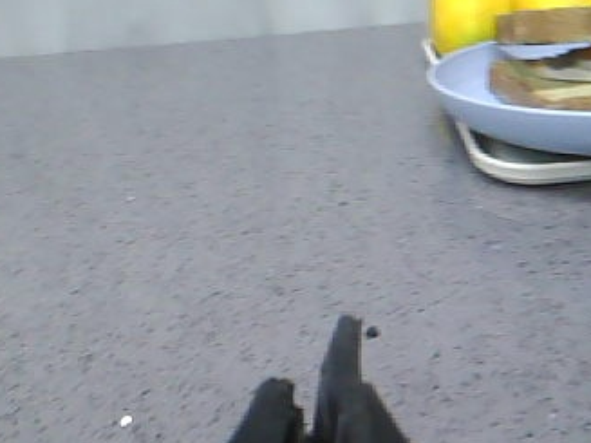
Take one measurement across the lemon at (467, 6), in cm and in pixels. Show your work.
Physical size ≈ 5.5 cm
Edge pixels: (431, 6), (508, 6)
Size in pixels = 508 - 431 = 77 px
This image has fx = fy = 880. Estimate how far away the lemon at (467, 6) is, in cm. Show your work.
Distance from the camera = focal length · physical size / size in pixels = 880 · 5.5 / 77 = 62.9 cm
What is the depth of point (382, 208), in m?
0.464
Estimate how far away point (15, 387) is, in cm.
35.3
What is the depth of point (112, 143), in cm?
58.6
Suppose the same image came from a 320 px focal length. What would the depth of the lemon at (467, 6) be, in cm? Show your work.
Distance from the camera = focal length · physical size / size in pixels = 320 · 5.5 / 77 = 22.9 cm
